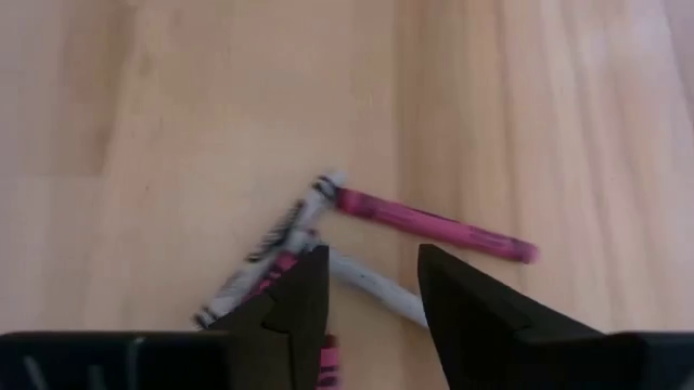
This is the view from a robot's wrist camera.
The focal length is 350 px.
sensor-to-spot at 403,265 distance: 13.5cm
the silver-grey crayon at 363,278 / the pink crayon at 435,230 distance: 3.3cm
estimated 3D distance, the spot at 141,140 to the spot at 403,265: 11.1cm
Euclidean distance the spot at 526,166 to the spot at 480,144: 2.2cm
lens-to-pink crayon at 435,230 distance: 13.3cm
